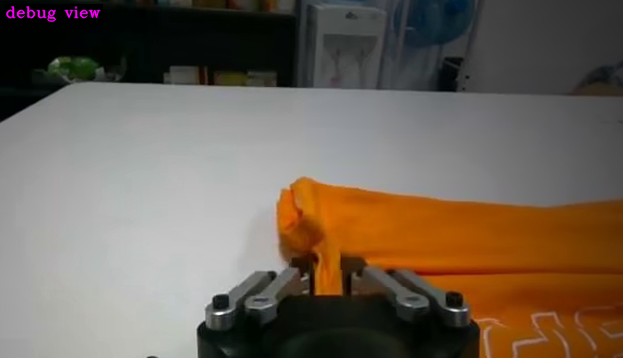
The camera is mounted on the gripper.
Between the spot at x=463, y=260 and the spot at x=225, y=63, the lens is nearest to the spot at x=463, y=260.
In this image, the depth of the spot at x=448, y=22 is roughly 144.9 centimetres.
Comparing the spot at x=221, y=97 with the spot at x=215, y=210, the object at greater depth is the spot at x=221, y=97.
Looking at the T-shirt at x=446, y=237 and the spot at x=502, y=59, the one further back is the spot at x=502, y=59.
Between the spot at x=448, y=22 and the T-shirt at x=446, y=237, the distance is 143.9 centimetres.
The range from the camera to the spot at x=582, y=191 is 35.2 centimetres.
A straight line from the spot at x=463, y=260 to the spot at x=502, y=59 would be 215.6 centimetres long.
